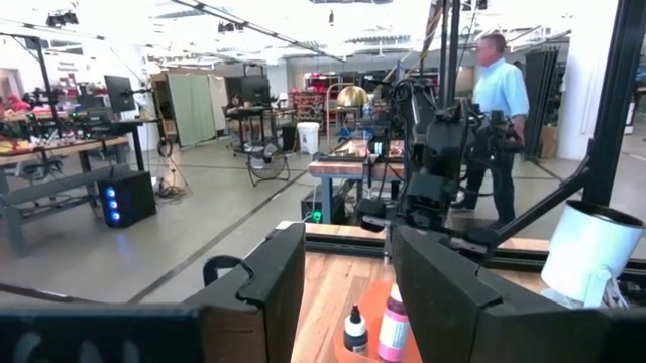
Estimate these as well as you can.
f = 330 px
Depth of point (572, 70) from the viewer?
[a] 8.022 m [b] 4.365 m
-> b
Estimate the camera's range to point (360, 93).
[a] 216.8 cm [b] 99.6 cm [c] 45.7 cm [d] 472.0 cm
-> a
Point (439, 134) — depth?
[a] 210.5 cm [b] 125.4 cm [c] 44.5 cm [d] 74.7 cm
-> c
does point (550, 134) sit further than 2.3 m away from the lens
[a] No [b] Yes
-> b
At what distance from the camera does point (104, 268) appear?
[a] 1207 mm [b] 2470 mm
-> b
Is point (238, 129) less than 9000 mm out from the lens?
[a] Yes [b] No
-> a
